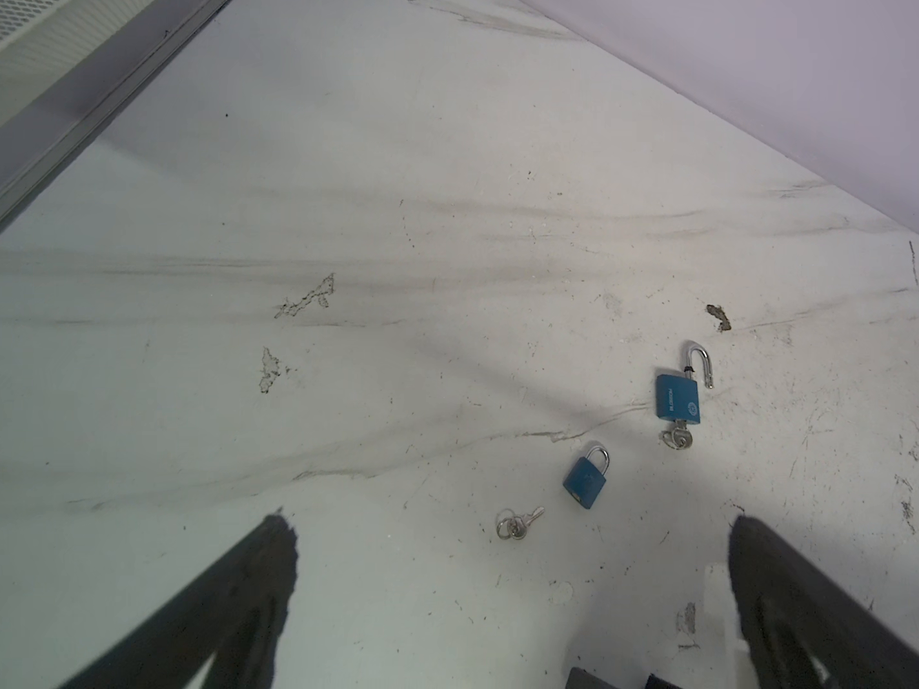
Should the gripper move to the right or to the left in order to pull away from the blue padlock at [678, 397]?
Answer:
left
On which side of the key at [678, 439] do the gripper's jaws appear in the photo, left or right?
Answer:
left
